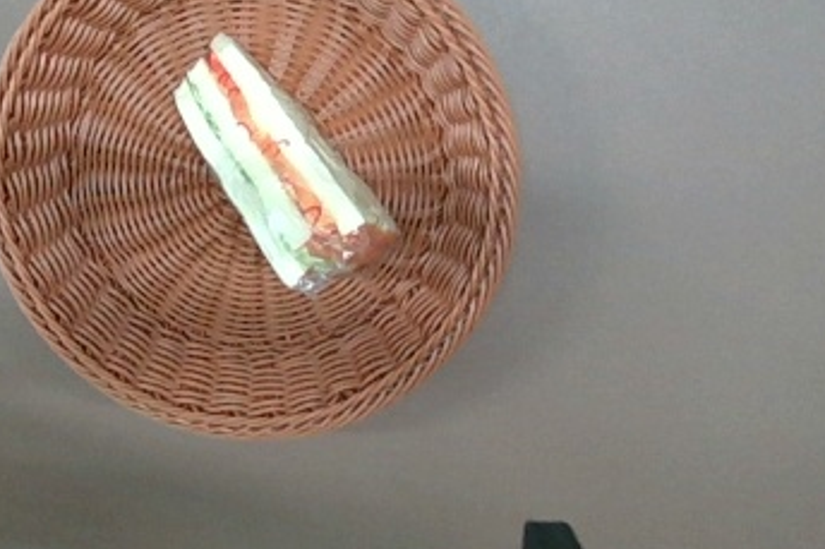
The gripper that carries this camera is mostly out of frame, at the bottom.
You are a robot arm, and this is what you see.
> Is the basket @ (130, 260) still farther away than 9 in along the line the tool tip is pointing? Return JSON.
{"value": true}
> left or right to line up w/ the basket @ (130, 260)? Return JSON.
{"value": "left"}
